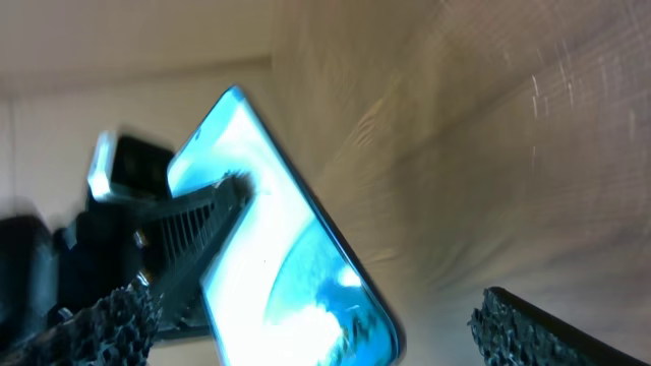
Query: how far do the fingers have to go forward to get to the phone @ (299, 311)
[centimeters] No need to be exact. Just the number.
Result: 2
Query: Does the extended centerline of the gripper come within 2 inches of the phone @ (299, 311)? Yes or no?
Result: yes
